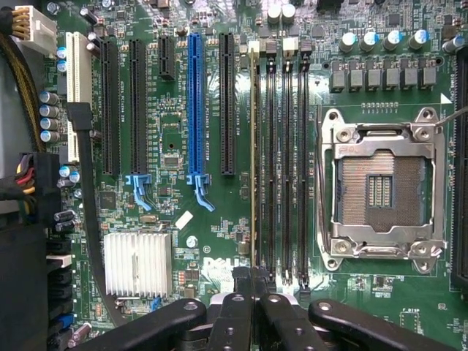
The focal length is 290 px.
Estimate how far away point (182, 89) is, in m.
0.19
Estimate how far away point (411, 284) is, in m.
0.18
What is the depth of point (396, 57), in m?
0.18
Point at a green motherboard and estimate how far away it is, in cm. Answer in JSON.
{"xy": [235, 99], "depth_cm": 18.9}
